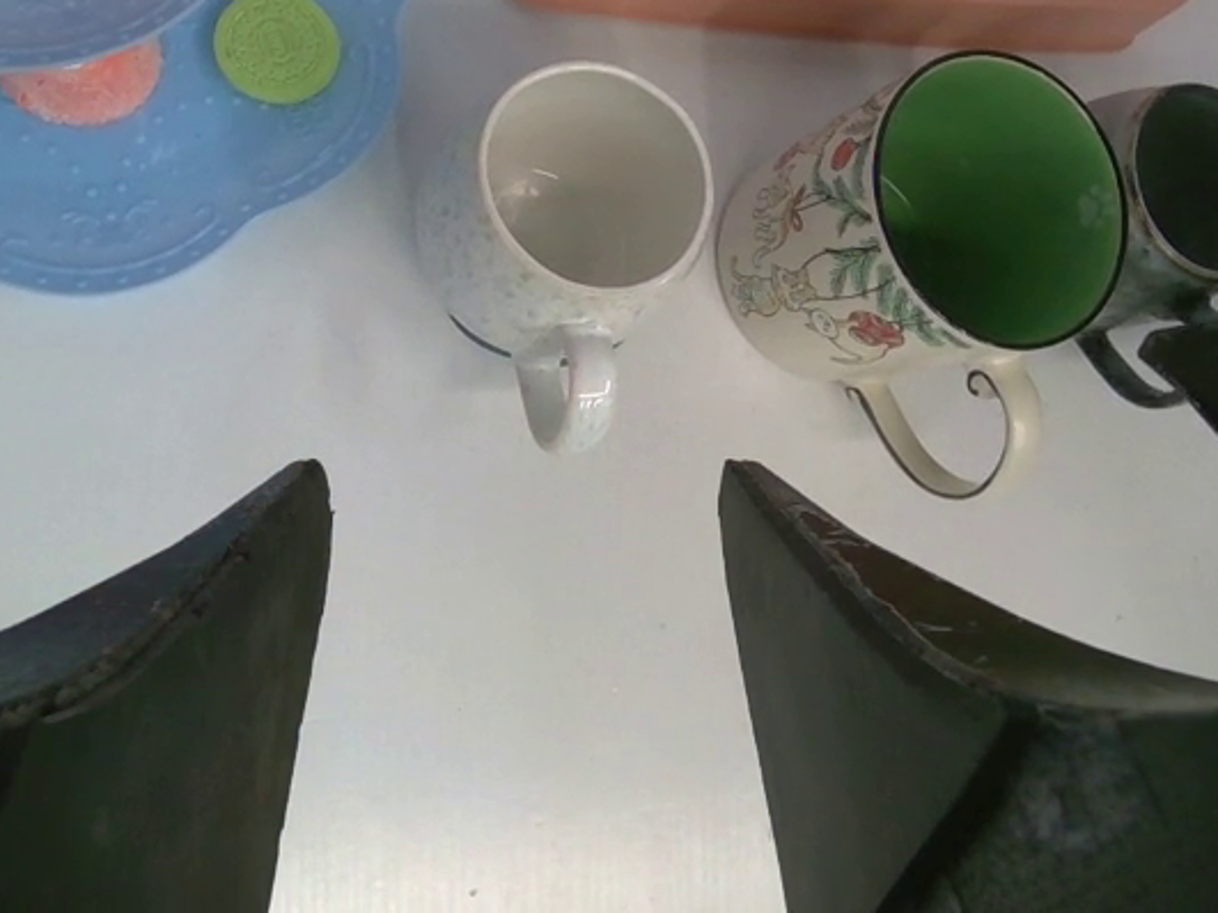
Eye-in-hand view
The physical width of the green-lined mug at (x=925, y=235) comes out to 0.107 meters.
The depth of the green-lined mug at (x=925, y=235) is 0.411 meters.
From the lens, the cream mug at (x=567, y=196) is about 0.388 meters away.
